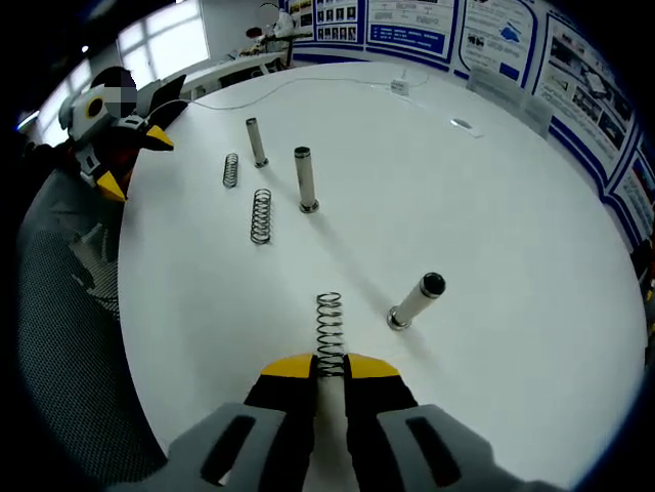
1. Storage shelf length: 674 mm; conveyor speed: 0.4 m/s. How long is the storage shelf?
The storage shelf is 674 mm long.
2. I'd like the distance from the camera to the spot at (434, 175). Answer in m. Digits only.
0.214
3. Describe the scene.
A gripper with yellow-tipped fingers holds a metal spring over a white table, where two more springs lie and three metal posts stand. Another yellow-tipped gripper is visible at the left. Blue and white posters line the wall behind, and bright windows are at the upper left.
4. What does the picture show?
It shows a wrist-level view of a yellow-tipped gripper holding a spring at a white table with other springs and upright metal posts.
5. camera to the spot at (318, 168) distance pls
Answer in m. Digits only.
0.217
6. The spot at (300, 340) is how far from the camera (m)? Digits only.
0.128
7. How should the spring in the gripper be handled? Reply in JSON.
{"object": "metal spring", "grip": "hold gently near one end", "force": "light, to avoid bending the coils", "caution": "keep it steady so it doesn't slip or spring away"}
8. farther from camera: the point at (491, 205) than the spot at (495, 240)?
yes
